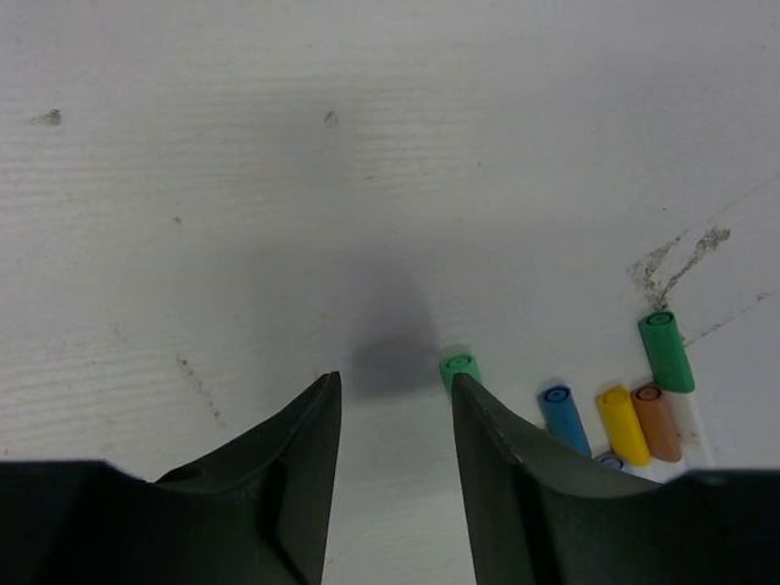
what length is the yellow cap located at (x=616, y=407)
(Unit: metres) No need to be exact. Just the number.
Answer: 0.03
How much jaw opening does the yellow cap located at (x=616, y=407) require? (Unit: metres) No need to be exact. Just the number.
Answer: 0.01
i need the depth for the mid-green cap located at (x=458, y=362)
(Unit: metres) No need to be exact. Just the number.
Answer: 0.17
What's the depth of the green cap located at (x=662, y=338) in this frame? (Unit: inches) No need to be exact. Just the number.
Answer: 7
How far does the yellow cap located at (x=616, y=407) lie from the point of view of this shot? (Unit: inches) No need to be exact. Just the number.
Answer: 7
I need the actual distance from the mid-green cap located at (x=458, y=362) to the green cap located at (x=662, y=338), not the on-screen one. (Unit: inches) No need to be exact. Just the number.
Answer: 3
